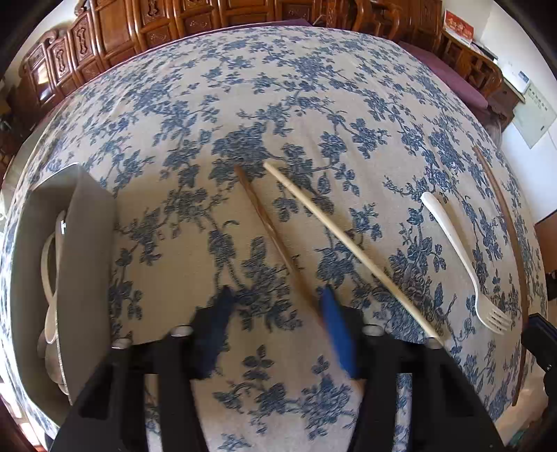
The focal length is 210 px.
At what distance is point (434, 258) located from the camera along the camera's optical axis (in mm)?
134

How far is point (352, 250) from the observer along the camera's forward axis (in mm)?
135

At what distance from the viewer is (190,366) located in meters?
0.06

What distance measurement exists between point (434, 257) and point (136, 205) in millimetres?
246

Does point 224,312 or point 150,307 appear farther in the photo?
point 150,307

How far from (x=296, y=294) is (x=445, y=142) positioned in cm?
25.0

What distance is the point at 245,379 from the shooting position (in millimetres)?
109

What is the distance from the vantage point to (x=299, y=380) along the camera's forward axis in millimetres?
109

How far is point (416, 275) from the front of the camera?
5.13 inches

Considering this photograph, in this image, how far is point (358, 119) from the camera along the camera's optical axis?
0.18 metres

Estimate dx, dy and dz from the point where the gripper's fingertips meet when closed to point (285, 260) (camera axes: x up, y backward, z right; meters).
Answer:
(0.019, -0.005, 0.005)

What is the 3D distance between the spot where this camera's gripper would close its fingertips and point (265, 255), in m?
0.03

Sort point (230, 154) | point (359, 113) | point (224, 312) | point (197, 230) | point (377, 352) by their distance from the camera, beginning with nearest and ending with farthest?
point (377, 352) → point (224, 312) → point (197, 230) → point (230, 154) → point (359, 113)

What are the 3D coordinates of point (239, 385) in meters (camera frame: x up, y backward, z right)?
(-0.091, -0.107, -0.024)

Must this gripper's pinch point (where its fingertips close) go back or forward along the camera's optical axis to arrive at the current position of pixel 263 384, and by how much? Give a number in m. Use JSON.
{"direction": "back", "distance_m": 0.023}

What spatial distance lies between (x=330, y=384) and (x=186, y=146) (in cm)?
22.0

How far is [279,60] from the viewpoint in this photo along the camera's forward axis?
236 millimetres

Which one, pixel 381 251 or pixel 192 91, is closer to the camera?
pixel 381 251

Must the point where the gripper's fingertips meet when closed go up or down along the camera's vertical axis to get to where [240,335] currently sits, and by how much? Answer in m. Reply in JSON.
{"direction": "down", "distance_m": 0.025}

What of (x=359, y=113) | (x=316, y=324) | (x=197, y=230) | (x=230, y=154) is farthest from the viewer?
(x=359, y=113)

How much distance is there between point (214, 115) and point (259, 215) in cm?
12.6

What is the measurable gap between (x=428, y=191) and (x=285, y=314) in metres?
0.16

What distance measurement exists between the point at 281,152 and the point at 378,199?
0.281 ft

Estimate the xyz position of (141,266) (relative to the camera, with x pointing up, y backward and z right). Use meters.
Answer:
(-0.022, -0.133, -0.100)

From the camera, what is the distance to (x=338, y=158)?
0.541ft

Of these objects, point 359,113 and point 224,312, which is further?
point 359,113

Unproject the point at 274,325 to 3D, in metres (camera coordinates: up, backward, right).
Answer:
(-0.054, -0.121, -0.002)
